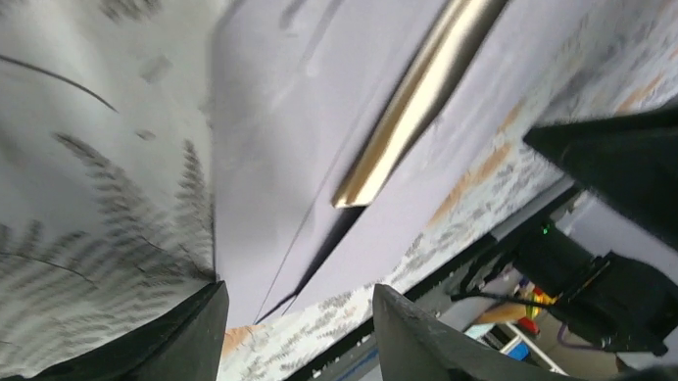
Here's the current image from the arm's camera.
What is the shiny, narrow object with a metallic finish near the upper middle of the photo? It is a long gold-coloured strip or bar, though its exact use isn't clear.
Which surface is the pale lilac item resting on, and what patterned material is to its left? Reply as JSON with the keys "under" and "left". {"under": "speckled surface", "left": "grey material with a fern pattern"}
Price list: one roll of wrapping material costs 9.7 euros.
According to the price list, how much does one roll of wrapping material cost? One roll of wrapping material costs 9.7 euros.
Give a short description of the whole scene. A close-up from a gripper's camera shows dark fingertips at the bottom edge, near a smooth pale item on a speckled surface. Leaf-patterned material lies to one side. Black equipment, a cable and some colourful clutter are blurred in the lower right background.
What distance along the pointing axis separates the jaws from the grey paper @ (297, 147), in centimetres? Around 2.1 centimetres.
